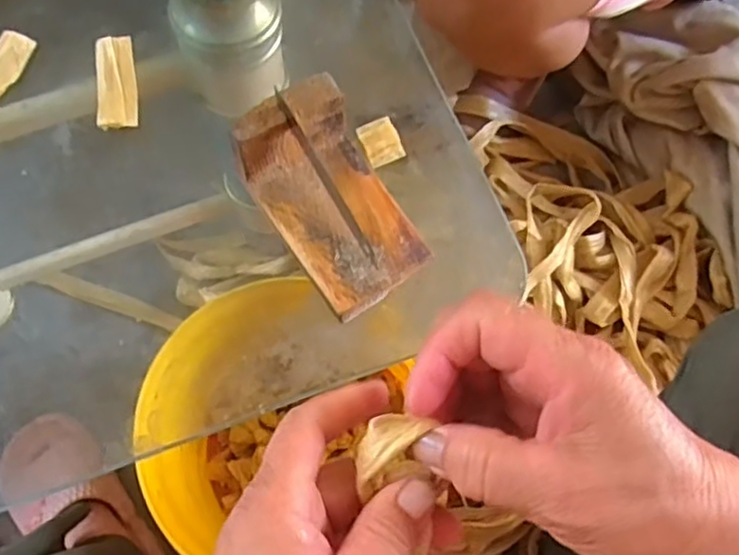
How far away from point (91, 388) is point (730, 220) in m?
0.75

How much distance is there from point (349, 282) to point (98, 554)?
379 mm

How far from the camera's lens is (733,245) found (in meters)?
0.76

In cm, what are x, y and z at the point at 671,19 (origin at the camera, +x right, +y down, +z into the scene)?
(36.0, -30.8, 81.2)

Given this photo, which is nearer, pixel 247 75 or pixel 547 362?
pixel 547 362

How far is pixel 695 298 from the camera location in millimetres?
784

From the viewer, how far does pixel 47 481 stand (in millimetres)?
711

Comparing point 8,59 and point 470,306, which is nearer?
point 470,306

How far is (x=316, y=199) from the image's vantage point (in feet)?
1.21

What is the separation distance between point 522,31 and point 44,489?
643 mm

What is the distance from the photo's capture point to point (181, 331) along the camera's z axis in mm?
591

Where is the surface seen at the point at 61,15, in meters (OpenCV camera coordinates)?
(-0.193, -0.164, 0.428)

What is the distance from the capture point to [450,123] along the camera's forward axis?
41.4 centimetres

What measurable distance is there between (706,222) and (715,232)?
0.02m

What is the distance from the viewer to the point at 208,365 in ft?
2.00

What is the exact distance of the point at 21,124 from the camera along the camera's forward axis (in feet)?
1.31

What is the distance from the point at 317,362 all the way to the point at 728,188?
1.986 feet

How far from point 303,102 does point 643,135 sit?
624 millimetres

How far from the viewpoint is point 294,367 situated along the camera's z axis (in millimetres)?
355

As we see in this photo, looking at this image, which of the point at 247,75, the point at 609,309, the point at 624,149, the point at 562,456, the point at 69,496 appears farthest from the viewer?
the point at 624,149

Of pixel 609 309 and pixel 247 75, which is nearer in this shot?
pixel 247 75

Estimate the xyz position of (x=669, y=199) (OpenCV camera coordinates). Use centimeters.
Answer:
(35.9, -9.3, 81.5)

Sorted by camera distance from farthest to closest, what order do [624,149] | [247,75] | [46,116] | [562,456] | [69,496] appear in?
1. [624,149]
2. [69,496]
3. [247,75]
4. [46,116]
5. [562,456]
